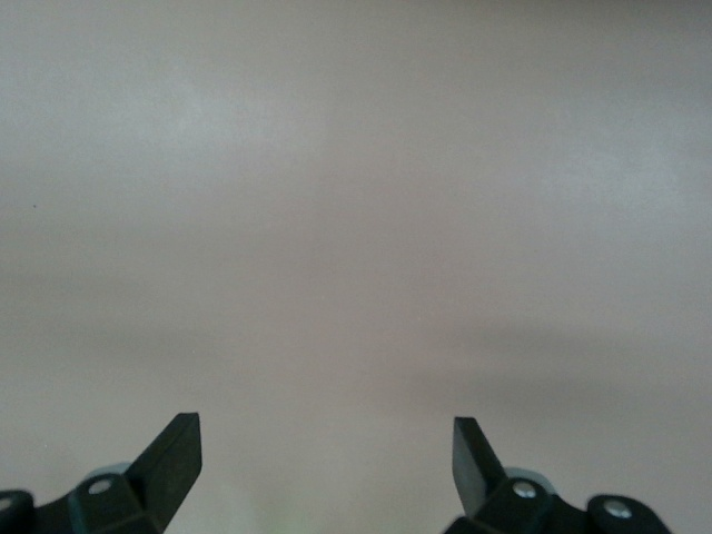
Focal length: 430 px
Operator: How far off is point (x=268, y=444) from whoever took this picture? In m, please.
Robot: 0.616
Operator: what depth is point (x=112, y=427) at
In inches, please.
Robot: 24.4
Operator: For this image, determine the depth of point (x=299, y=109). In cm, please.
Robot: 54.3
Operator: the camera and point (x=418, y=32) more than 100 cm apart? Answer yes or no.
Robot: No.
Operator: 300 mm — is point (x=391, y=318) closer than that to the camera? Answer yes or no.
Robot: No.
